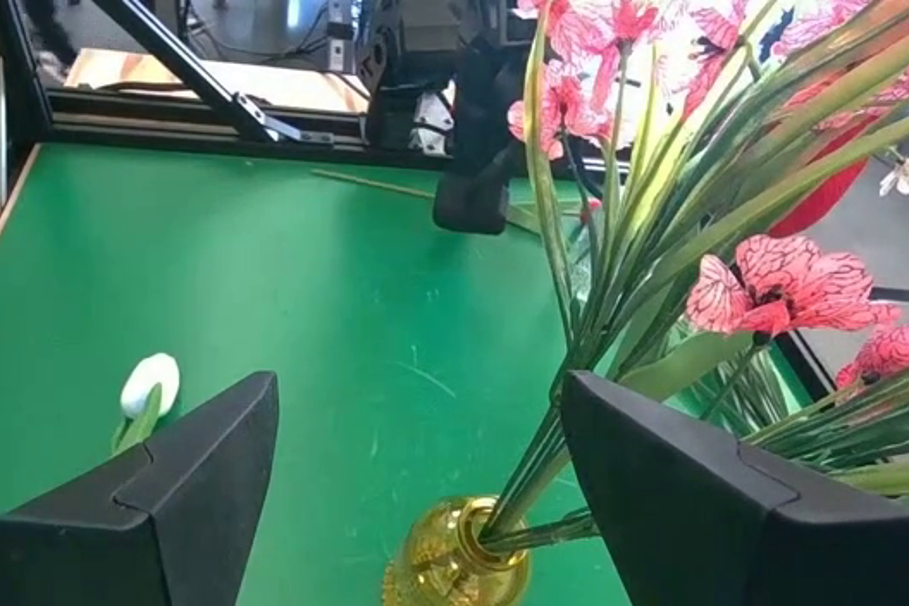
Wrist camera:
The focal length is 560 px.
Horizontally in the image, is the white tulip near column 155, row 371 on the left or the right of the vase near column 450, row 582?

Left.

Is the white tulip near column 155, row 371 located up or down from the vase near column 450, row 582, as seen in the picture?

Up.

Would a 7.9cm forward shift leave the gripper's fingertips short of the vase near column 450, row 582? Reply YES or NO.

YES.

